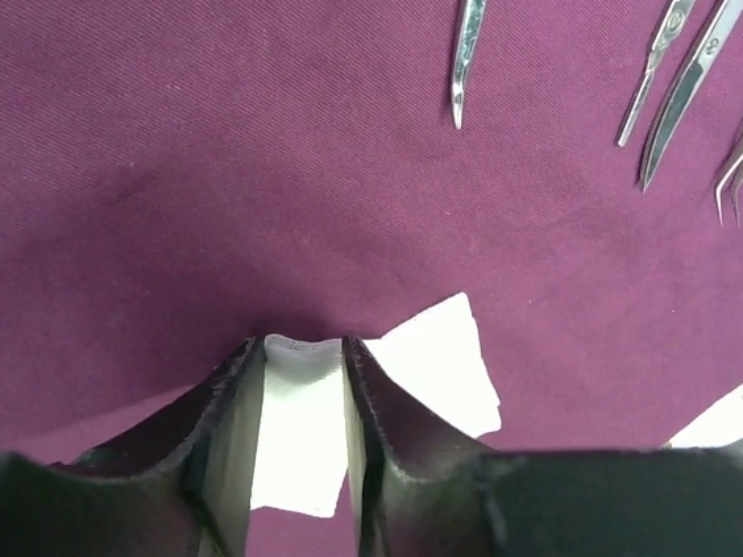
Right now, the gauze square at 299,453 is 2 inches from the gripper tips.
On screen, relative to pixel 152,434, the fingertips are higher.
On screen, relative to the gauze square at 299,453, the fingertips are higher.
